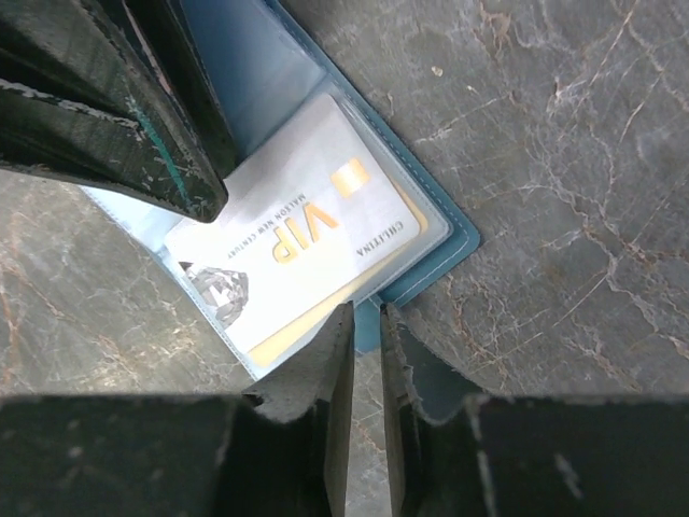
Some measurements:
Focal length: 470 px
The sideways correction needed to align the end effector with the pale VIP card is 0.015 m to the left.
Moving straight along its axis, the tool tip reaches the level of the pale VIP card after 0.026 m.
